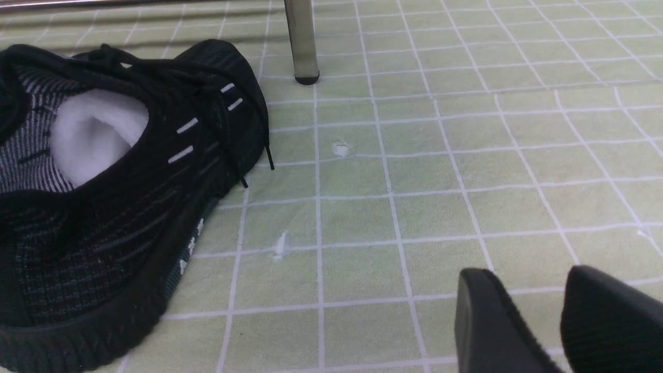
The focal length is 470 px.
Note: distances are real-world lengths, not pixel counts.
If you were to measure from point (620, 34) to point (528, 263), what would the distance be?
304 millimetres

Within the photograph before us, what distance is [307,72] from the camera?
0.42m

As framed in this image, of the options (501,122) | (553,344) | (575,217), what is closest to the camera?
(553,344)

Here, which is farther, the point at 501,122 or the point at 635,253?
the point at 501,122

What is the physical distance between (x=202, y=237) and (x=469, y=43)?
315 mm

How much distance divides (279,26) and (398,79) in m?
0.17

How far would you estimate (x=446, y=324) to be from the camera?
0.797ft

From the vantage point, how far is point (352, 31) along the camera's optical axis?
495mm

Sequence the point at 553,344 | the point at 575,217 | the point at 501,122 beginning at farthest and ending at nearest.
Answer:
the point at 501,122 → the point at 575,217 → the point at 553,344

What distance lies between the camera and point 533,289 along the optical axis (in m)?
0.25

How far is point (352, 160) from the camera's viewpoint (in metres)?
0.34

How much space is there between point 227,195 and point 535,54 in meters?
0.30

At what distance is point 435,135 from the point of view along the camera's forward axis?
1.174 ft

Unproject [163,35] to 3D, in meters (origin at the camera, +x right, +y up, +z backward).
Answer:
(-0.196, 0.176, -0.521)

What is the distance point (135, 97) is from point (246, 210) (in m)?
0.10

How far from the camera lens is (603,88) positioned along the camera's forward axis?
1.253 ft

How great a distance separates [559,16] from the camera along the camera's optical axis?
47.8 centimetres

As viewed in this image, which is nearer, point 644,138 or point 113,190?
point 113,190

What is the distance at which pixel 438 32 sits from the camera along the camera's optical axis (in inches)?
18.81

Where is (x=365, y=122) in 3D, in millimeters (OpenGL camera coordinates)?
(20, 59, -379)

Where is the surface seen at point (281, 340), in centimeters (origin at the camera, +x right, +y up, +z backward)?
(-3.2, -7.7, -24.8)

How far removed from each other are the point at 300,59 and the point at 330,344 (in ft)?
0.86
